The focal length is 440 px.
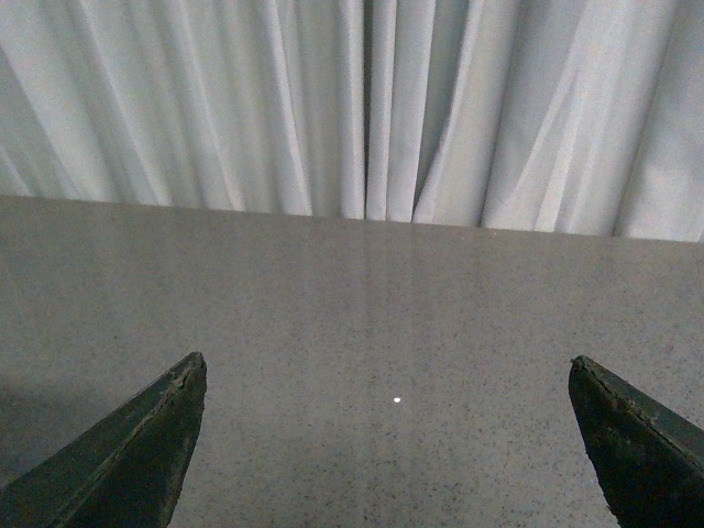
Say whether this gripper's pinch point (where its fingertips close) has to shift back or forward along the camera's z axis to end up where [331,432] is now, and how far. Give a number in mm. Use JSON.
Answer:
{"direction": "forward", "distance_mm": 253}

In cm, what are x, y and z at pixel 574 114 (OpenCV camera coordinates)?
(26.5, -18.4, 51.7)

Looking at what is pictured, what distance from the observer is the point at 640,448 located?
0.077 meters

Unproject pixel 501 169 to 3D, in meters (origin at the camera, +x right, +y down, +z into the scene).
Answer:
(0.202, -0.135, 0.594)

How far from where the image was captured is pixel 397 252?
598 millimetres

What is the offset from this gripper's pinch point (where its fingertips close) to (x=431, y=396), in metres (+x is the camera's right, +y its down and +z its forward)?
(0.061, 0.089, 0.282)

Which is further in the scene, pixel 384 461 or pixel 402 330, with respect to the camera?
pixel 402 330

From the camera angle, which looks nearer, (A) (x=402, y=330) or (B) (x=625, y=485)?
(B) (x=625, y=485)

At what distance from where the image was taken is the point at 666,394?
37.6 centimetres

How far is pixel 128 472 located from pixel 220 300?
1.515ft

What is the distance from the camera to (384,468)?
1.066 ft

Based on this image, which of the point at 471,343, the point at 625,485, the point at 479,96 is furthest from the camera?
the point at 479,96

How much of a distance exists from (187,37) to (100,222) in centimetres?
32.5

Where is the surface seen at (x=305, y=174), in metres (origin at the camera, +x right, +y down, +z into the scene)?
(-0.073, -0.148, 0.681)

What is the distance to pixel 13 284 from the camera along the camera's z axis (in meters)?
0.557

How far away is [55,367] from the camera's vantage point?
0.427 m

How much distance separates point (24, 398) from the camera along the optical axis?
0.394 meters

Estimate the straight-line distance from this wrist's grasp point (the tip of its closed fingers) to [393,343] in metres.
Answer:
0.348

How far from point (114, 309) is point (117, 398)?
0.489 feet

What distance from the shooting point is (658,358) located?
0.413 meters

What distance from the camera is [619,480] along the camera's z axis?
0.082 meters

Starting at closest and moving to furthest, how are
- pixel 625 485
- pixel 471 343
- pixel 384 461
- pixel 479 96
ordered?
pixel 625 485 → pixel 384 461 → pixel 471 343 → pixel 479 96

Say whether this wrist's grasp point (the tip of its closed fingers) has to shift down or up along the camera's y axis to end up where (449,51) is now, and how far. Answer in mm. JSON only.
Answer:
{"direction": "up", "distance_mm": 284}

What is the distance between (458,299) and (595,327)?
0.144 metres

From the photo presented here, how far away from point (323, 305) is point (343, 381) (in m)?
0.120

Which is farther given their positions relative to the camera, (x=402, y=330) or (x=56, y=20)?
(x=56, y=20)

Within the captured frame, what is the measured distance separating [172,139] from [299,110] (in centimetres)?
22.9
